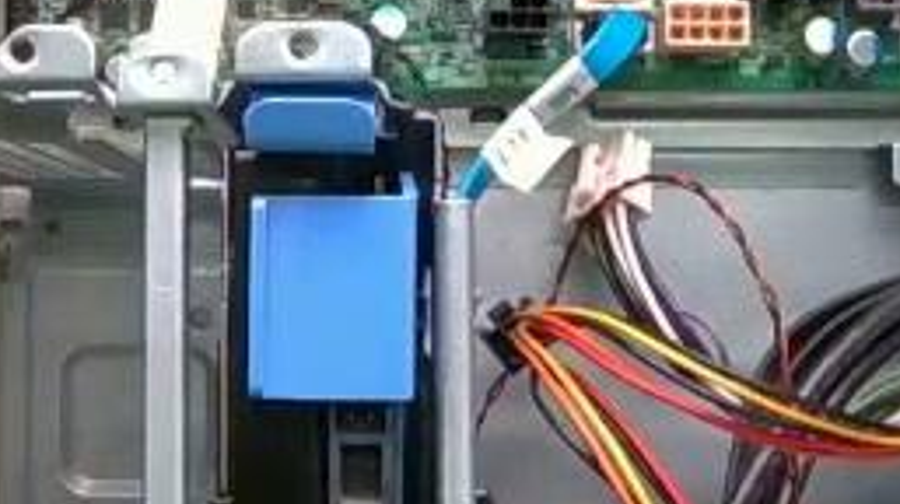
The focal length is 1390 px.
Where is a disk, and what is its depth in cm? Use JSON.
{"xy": [334, 299], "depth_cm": 17.7}
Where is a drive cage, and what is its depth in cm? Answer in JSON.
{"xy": [117, 439], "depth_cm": 33.4}
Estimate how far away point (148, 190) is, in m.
0.182
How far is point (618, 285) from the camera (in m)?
0.306
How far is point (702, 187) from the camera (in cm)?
32.3
